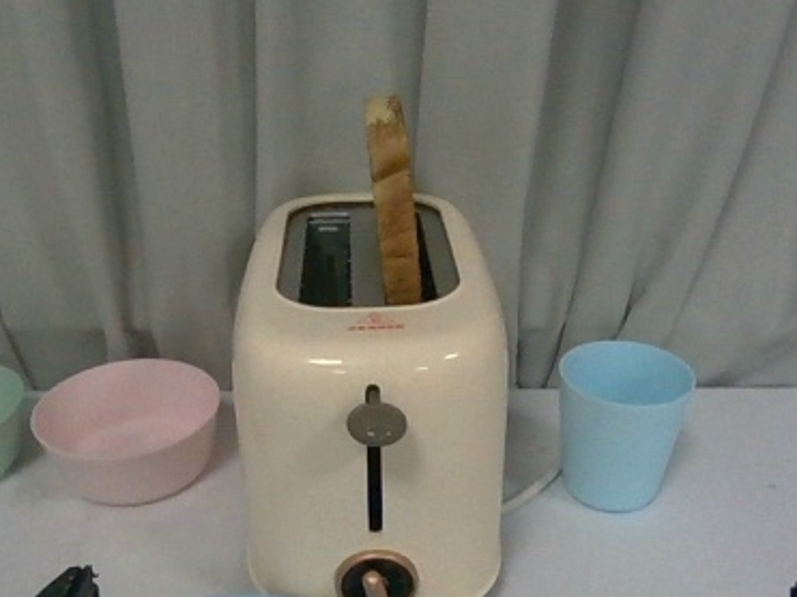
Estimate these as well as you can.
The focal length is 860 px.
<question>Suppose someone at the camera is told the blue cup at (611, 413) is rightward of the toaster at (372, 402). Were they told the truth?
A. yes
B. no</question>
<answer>A. yes</answer>
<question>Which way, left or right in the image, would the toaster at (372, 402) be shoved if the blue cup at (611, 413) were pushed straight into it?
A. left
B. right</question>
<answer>A. left</answer>
